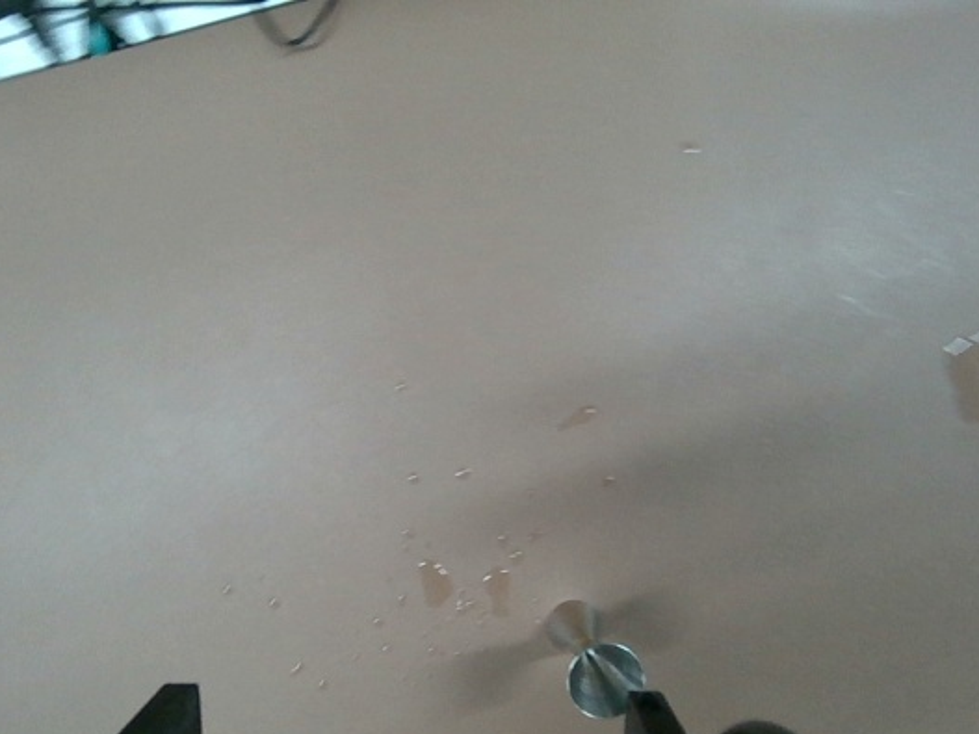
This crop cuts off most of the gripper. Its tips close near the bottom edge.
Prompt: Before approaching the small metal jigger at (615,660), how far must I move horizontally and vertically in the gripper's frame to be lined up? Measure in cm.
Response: Move the gripper 11.0 cm right and 9.5 cm down.

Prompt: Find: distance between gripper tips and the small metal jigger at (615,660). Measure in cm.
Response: I'd put it at 32.2 cm.

